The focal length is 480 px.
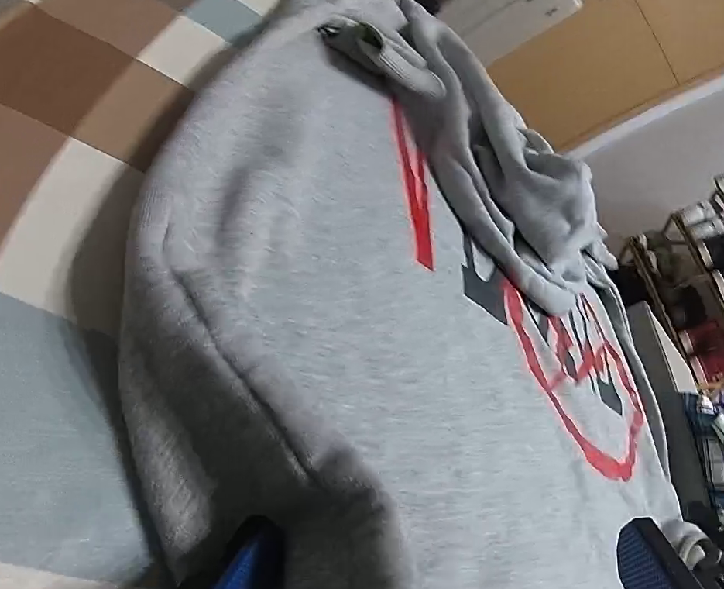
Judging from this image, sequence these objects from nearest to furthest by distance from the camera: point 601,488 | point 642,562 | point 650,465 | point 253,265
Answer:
1. point 642,562
2. point 253,265
3. point 601,488
4. point 650,465

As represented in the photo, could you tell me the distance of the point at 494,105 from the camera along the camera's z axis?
344mm

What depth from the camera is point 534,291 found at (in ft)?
1.04

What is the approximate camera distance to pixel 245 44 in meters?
0.24

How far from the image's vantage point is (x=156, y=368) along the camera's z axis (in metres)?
0.11

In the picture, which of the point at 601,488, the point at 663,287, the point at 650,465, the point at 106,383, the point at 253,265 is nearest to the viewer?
the point at 106,383

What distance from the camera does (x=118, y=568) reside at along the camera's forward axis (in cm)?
8.6

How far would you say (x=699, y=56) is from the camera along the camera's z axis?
164.0cm

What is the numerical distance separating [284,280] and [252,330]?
0.05 meters

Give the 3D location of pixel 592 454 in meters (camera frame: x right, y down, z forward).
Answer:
(0.154, 0.104, 0.282)

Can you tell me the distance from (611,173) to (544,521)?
224.7 centimetres

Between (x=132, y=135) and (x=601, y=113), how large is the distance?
2.35 metres

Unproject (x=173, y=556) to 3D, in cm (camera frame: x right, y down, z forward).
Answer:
(-4.6, 5.6, 9.3)

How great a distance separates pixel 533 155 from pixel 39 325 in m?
0.32

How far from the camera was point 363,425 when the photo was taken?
0.16m

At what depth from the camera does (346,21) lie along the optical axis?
29.7 centimetres

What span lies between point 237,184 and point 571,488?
0.23m

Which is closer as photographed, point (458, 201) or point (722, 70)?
point (458, 201)

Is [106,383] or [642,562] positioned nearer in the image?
[642,562]

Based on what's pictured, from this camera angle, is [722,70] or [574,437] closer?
[574,437]

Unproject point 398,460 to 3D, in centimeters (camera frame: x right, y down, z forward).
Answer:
(1.2, 5.7, 15.8)

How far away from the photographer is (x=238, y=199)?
6.41 inches

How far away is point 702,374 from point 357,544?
1.45 metres
